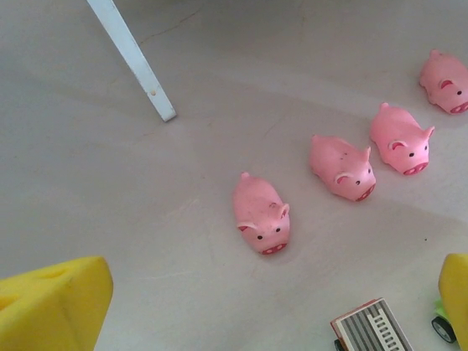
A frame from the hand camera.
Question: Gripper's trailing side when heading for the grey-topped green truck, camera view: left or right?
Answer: left

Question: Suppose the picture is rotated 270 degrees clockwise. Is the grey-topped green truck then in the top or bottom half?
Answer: top

